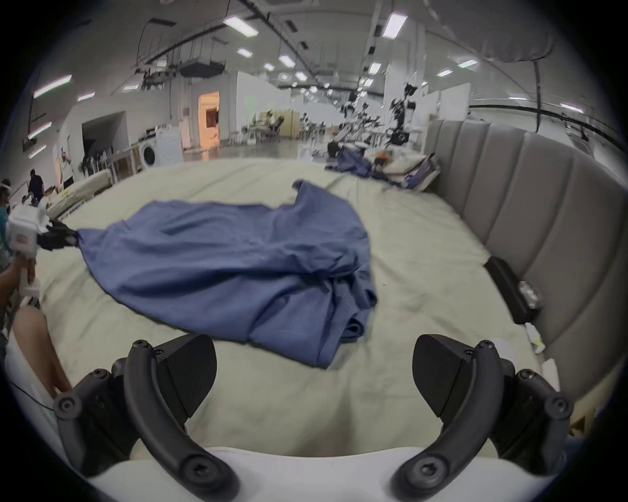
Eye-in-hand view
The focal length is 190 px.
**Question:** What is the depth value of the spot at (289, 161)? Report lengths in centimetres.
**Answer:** Maybe 87.3 cm.

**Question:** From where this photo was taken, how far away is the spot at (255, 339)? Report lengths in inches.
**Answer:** I'd say 6.8 in.

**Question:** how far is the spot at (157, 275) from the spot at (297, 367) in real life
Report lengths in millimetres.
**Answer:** It's about 228 mm.

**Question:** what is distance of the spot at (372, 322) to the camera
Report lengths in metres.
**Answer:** 0.201 m, roughly.

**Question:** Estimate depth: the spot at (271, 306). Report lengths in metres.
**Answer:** Depth: 0.203 m.

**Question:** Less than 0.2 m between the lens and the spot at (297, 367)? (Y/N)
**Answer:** Y

